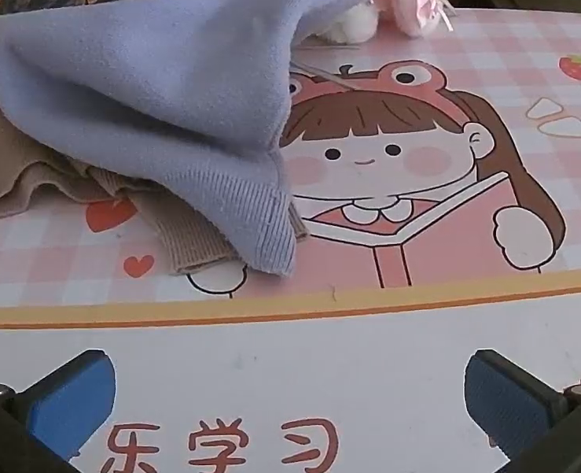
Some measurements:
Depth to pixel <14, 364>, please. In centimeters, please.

26.5cm, roughly.

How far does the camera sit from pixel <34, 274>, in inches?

About 12.1in.

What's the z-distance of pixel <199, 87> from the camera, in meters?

Pixel <199, 87> sits about 0.291m away.

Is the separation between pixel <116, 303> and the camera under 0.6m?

yes

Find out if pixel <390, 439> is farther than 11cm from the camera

yes

